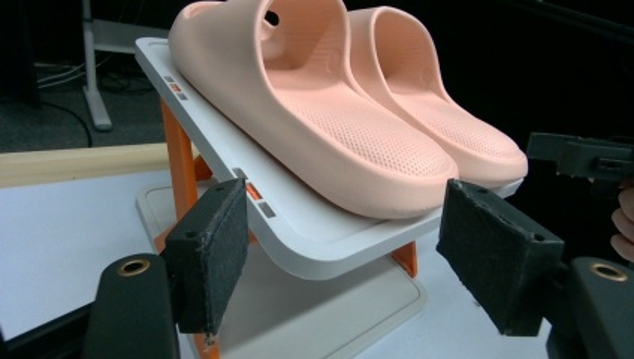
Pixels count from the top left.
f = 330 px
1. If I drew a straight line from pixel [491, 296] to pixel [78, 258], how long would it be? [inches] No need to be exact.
Approximately 13 in.
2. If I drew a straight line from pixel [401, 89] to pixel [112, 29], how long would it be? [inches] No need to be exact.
Approximately 74 in.
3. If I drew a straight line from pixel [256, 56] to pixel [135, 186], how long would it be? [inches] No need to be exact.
Approximately 11 in.
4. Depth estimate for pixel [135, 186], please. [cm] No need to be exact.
The depth is 37 cm.
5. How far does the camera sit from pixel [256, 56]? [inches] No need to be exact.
The camera is 7 in from pixel [256, 56].
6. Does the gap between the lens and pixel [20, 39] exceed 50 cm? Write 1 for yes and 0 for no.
1
